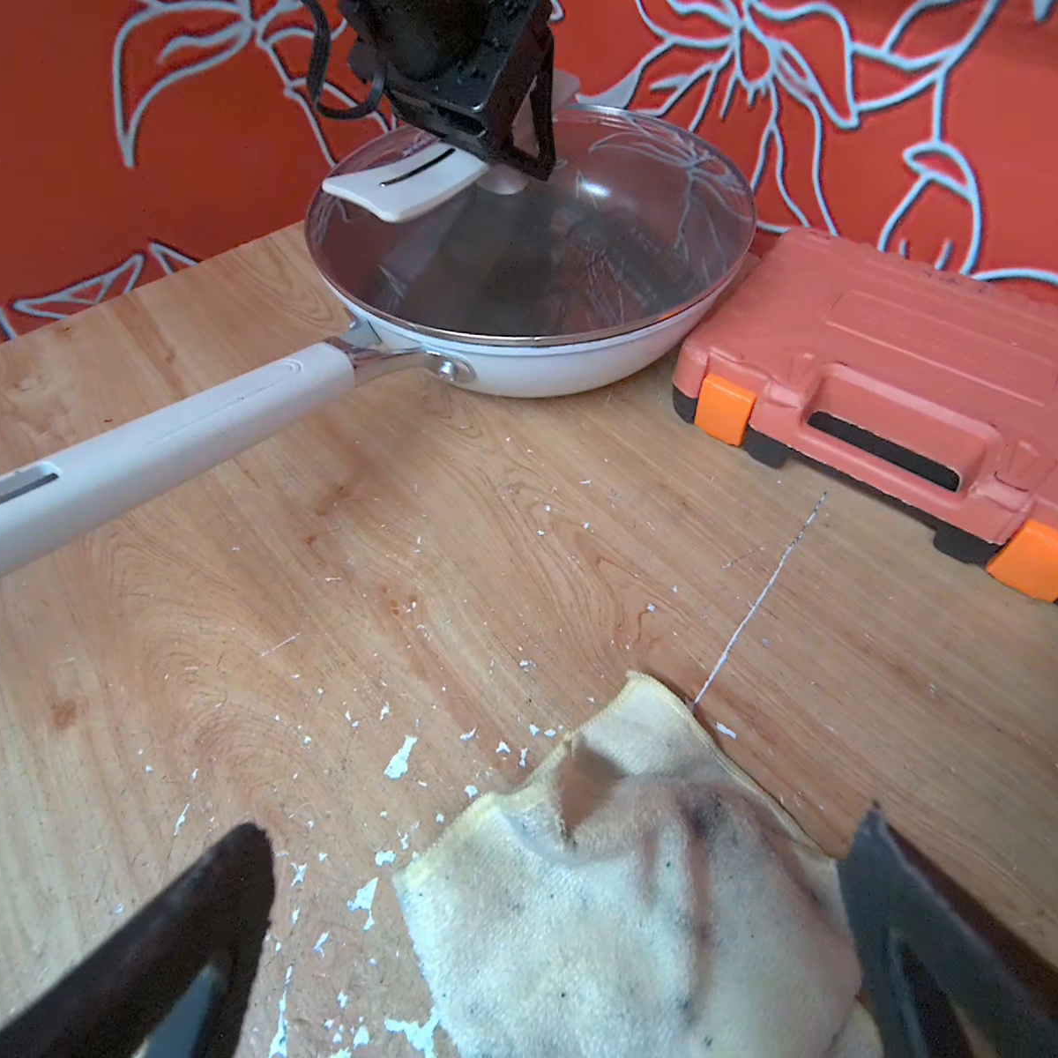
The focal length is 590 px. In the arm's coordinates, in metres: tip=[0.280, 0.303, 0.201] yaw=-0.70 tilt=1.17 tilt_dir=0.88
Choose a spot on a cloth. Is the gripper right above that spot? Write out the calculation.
Cloth: pixel (613, 924)
Going straight down, the gripper lands at: (563, 971)
Offset right in the picture ≈ 0.019 m
Offset up in the picture ≈ 0.015 m
Picture right, in the arm's axes = (cos(yaw), sin(yaw)) = (cos(-0.70), sin(-0.70)) = (0.765, -0.644)
Picture up, in the arm's axes = (-sin(yaw), cos(yaw)) = (0.644, 0.765)
Move = offset right × picture right + offset up × picture up = 0.019 × (0.765, -0.644) + 0.015 × (0.644, 0.765) = (0.024, -0.001) m
Target = tip + move = (0.280, 0.303) + (0.024, -0.001) = (0.304, 0.302) m
Distance to move = √(0.024² + (-0.001)²) = 0.024 m
Lined up (within 0.02 m)? 0.024 ≥ 0.02, so no
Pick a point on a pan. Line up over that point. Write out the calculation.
Pan: pixel (538, 367)
Going straight down, the gripper lands at: (563, 971)
Offset right in the picture ≈ -0.018 m
Offset up in the picture ≈ 0.265 m
Picture right, in the arm's axes = (cos(yaw), sin(yaw)) = (cos(-0.70), sin(-0.70)) = (0.765, -0.644)
Picture up, in the arm's axes = (-sin(yaw), cos(yaw)) = (0.644, 0.765)
Move = offset right × picture right + offset up × picture up = -0.018 × (0.765, -0.644) + 0.265 × (0.644, 0.765) = (0.157, 0.214) m
Target = tip + move = (0.280, 0.303) + (0.157, 0.214) = (0.437, 0.517) m
Distance to move = √(0.157² + 0.214²) = 0.265 m
Lined up already (within 0.02 m)? 0.265 ≥ 0.02, so no
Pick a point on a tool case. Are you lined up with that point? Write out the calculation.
Tool case: pixel (923, 367)
Going straight down, the gripper lands at: (563, 971)
Offset right in the picture ≈ 0.219 m
Offset up in the picture ≈ 0.282 m
Picture right, in the arm's axes = (cos(yaw), sin(yaw)) = (cos(-0.70), sin(-0.70)) = (0.765, -0.644)
Picture up, in the arm's axes = (-sin(yaw), cos(yaw)) = (0.644, 0.765)
Move = offset right × picture right + offset up × picture up = 0.219 × (0.765, -0.644) + 0.282 × (0.644, 0.765) = (0.349, 0.075) m
Target = tip + move = (0.280, 0.303) + (0.349, 0.075) = (0.629, 0.378) m
Distance to move = √(0.349² + 0.075²) = 0.357 m
Lined up (within 0.02 m)? 0.357 ≥ 0.02, so no
